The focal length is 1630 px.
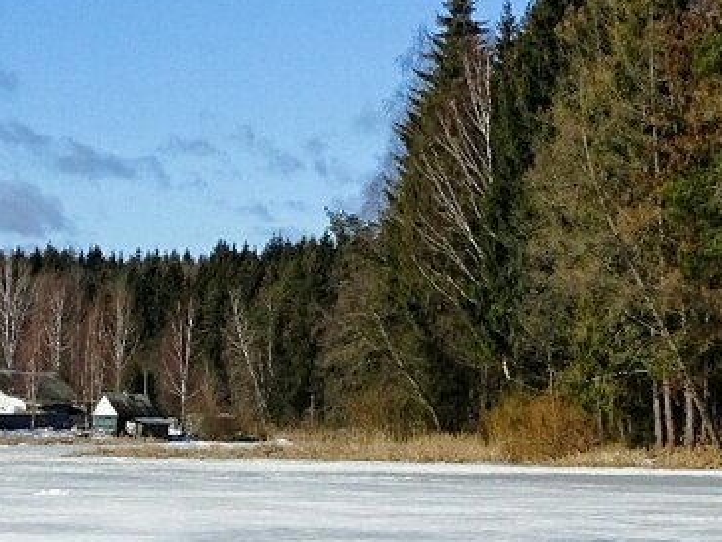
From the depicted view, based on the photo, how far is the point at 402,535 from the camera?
1606 cm

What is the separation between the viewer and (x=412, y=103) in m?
49.8

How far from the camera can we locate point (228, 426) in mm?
70736

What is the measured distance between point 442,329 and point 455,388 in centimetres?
207

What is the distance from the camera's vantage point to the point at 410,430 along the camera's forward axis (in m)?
43.5

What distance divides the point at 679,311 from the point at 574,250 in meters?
2.63

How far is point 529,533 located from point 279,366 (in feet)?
192

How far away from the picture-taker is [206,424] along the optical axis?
7023 cm

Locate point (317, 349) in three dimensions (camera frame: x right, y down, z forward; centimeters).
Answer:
(-187, 336, 6942)

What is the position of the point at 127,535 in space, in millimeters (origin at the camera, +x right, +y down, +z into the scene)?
(-2328, 2635, 16120)

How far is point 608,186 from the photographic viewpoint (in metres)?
35.7

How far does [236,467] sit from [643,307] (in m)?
9.53

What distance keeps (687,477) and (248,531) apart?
49.5 feet

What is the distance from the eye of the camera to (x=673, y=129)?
119 feet

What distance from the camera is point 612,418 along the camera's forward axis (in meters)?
38.4

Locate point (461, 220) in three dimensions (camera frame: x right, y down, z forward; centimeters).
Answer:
(270, -134, 4358)

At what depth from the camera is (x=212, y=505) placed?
21.0 m

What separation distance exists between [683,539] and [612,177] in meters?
20.8
